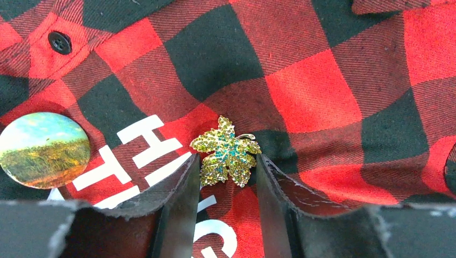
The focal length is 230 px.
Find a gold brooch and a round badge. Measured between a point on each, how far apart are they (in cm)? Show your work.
Gold brooch: pixel (230, 162), depth ~ 14.2 cm
Round badge: pixel (44, 146), depth ~ 12.8 cm
Gap in the image plane ~ 10.4 cm
Depth gap = 14.2 - 12.8 = 1.4 cm
Total distance = sqrt(gap in the image plane**2 + depth gap**2) = sqrt(10.4**2 + 1.4**2) = 10.5 cm
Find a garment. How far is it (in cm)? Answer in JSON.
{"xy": [328, 79], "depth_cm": 12.2}
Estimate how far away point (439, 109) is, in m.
0.131
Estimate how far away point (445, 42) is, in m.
0.115
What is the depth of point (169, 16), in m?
0.116
